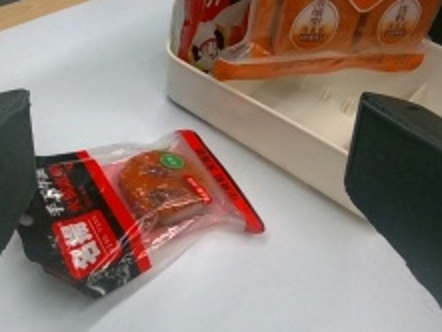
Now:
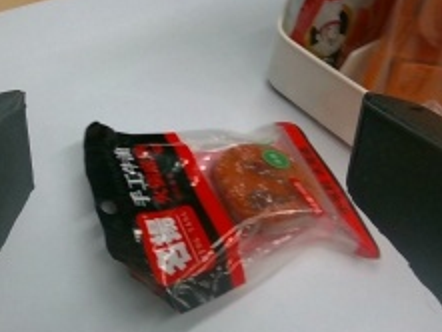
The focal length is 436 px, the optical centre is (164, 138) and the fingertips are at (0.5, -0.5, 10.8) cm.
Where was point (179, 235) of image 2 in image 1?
[91, 235]
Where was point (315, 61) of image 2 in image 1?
[201, 75]
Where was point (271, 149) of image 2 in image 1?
[168, 153]
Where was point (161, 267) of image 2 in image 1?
[75, 264]
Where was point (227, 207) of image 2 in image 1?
[130, 206]
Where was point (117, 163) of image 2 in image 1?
[35, 181]
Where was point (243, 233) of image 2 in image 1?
[143, 225]
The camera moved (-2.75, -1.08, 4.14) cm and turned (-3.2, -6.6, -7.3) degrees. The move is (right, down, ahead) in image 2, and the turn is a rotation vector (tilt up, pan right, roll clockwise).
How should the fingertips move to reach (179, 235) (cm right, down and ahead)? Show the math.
Same point in image 1: (91, 235)
Lens distortion: small
Without the rotation = (91, 235) rotated by (3.2, 6.6, 7.3) degrees = (132, 202)
Parallax in x = 132 - 179 = -47 px
Pixels from centre = 132 - 164 = -32 px
Depth = (focal length · move right - pixels from centre · move ahead) / parallax = (436 · (-2.75) - (-32) · 4.14) / (-47) = (-1199 - (-132.48)) / (-47) = -1066.52 / (-47) = 22.7 cm
Right of the camera = (x - centre x) · depth / focal length = (179 - 164) · 22.7 / 436 = 0.8 cm
Down from the camera = (y - centre y) · depth / focal length = (235 - 138) · 22.7 / 436 = 5.1 cm
From the fingertips = (right, down, depth) - fingertips = (0.8, 5.1, 22.7) - (0.5, -0.5, 10.8) = (0.3, 5.6, 11.9) cm
Would closing now pinch that exact spot? no
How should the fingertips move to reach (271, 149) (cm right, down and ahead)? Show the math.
Same point in image 1: (168, 153)
Lens distortion: small
Without the rotation = (168, 153) rotated by (3.2, 6.6, 7.3) degrees = (218, 132)
Parallax in x = 218 - 271 = -53 px
Pixels from centre = 218 - 164 = 54 px
Depth = (focal length · move right - pixels from centre · move ahead) / parallax = (436 · (-2.75) - 54 · 4.14) / (-53) = (-1199 - 223.56) / (-53) = -1422.56 / (-53) = 26.8 cm
Right of the camera = (x - centre x) · depth / focal length = (271 - 164) · 26.8 / 436 = 6.6 cm
Down from the camera = (y - centre y) · depth / focal length = (149 - 138) · 26.8 / 436 = 0.7 cm
From the fingertips = (right, down, depth) - fingertips = (6.6, 0.7, 26.8) - (0.5, -0.5, 10.8) = (6.1, 1.2, 16.0) cm
Would closing now pinch that exact spot? no
